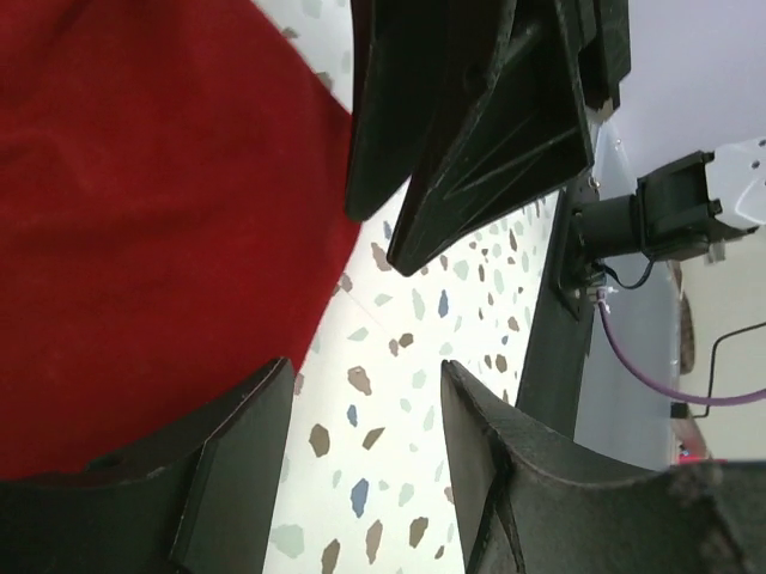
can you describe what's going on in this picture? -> a dark gripper is reaching over a white surface covered in coloured speckles, with a piece of red fabric lying on it. another dark gripper or tool comes in from the top, near the edge of the fabric. off to the right there's some black and white equipment with a purple cable.
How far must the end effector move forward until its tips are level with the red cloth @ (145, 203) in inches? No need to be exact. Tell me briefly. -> About 2 inches, forward only.
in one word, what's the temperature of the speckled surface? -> unknown
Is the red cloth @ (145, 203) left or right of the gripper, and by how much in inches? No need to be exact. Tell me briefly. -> Best guess: 3 inches left.
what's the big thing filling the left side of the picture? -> it's a piece of red cloth.
